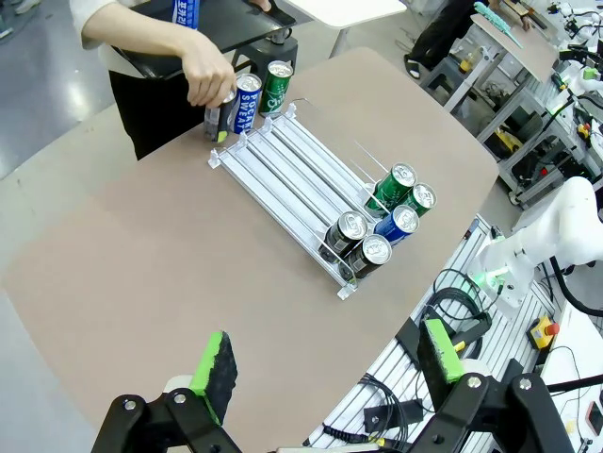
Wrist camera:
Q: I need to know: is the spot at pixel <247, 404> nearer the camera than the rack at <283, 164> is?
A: Yes
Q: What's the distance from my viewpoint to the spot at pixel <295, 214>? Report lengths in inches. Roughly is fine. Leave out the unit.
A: 26
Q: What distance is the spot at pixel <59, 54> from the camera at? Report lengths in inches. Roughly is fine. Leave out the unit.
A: 70
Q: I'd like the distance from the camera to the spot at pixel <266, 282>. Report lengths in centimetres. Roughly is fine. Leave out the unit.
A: 60
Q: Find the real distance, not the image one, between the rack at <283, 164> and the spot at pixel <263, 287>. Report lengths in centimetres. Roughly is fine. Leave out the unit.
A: 26
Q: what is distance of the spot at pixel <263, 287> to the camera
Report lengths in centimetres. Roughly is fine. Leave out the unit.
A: 59
